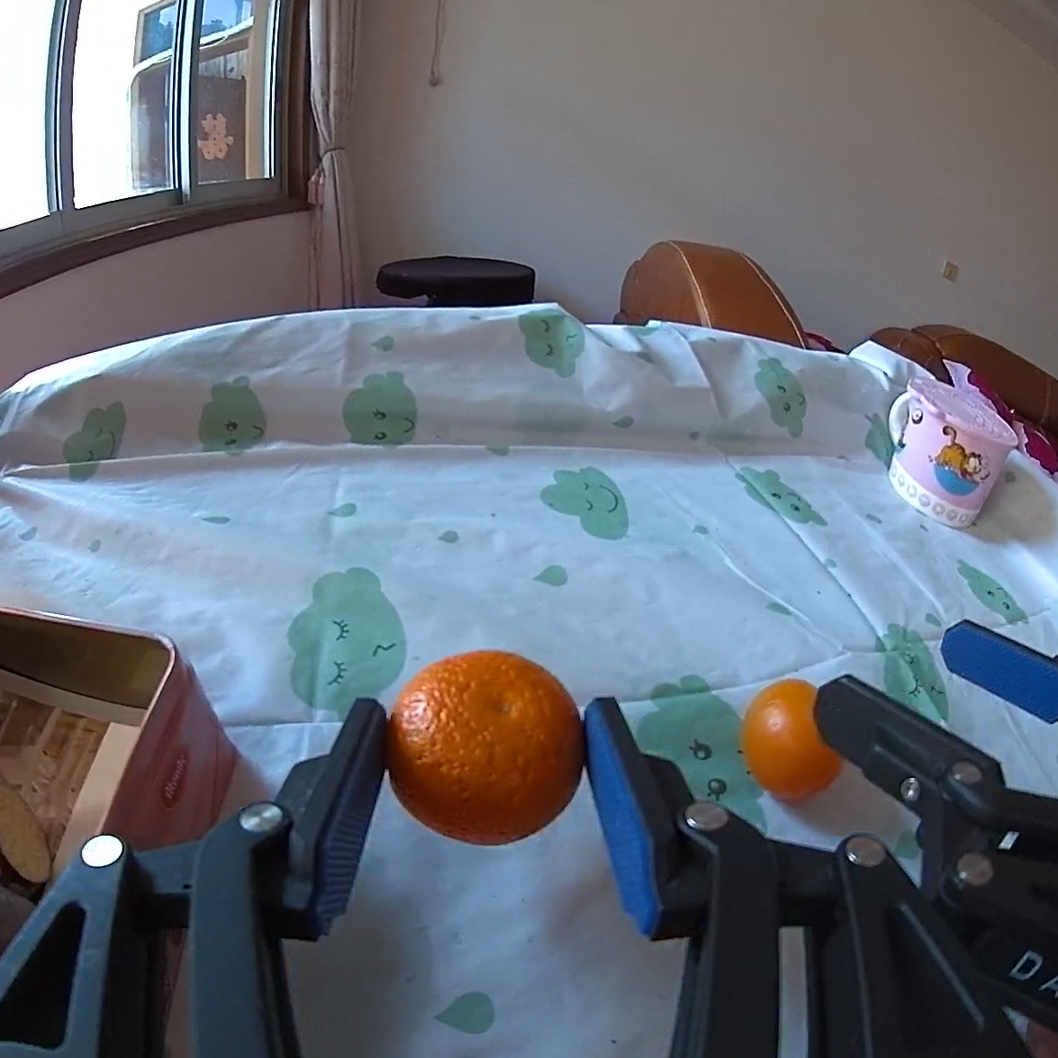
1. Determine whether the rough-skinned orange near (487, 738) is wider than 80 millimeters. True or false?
False
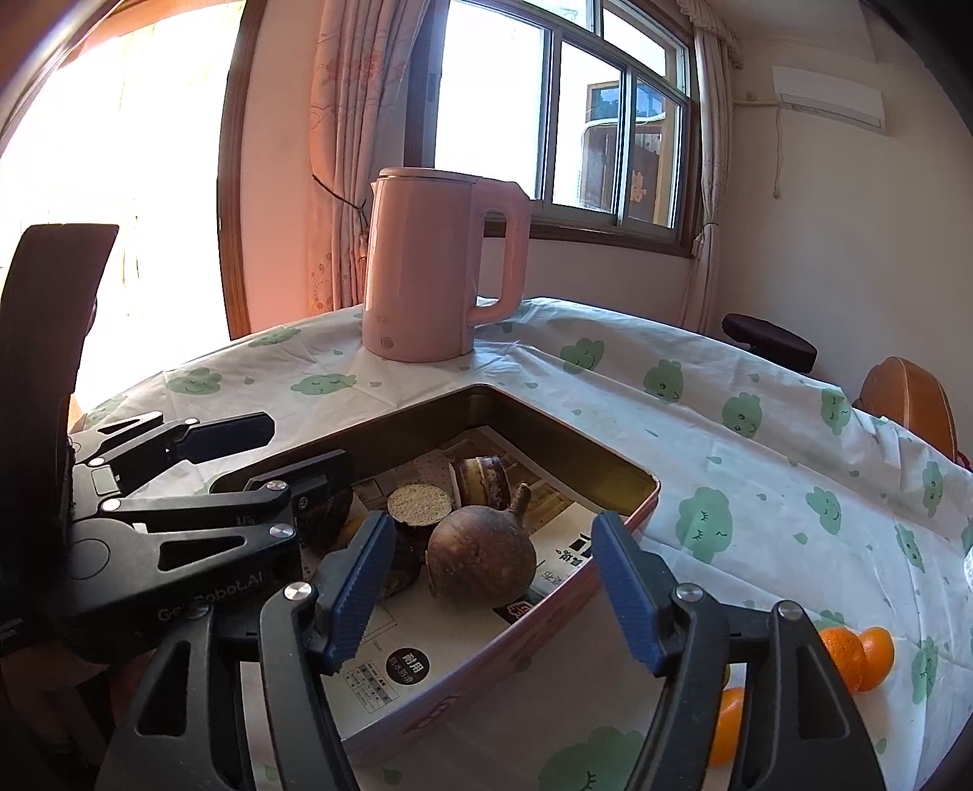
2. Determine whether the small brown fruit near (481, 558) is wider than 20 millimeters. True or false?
True
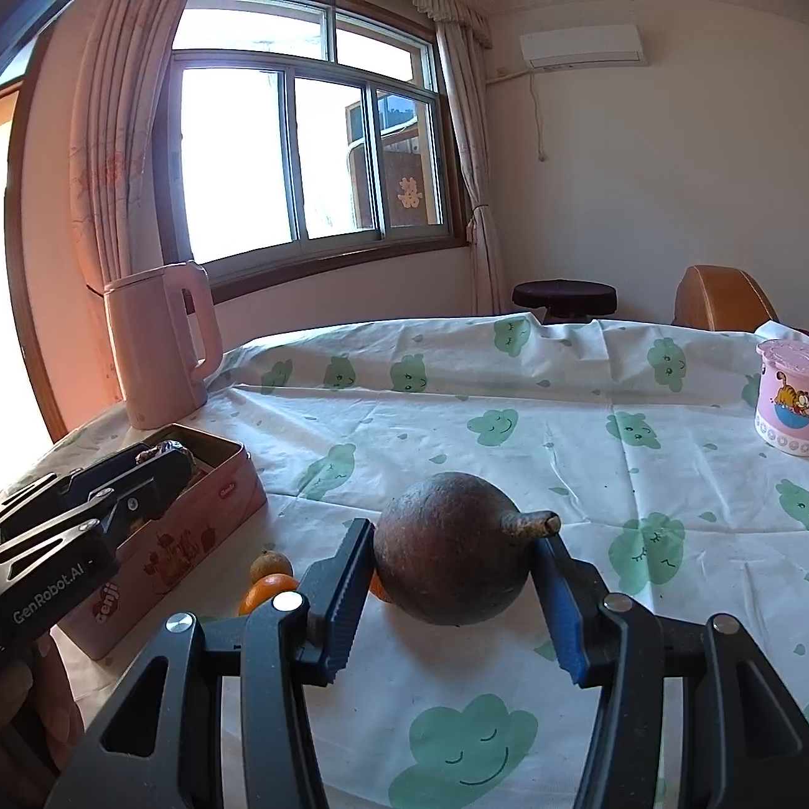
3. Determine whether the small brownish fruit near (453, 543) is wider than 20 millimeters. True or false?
True
